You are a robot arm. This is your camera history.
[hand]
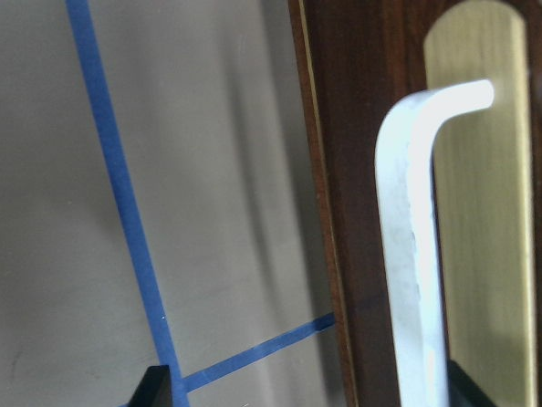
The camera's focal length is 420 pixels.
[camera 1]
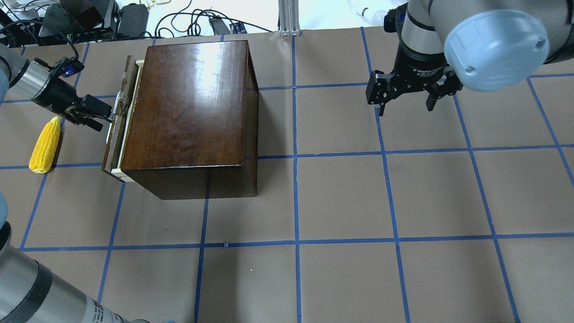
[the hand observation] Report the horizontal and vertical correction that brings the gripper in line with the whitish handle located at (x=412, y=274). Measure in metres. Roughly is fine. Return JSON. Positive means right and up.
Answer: {"right_m": 0.03, "up_m": 0.04}
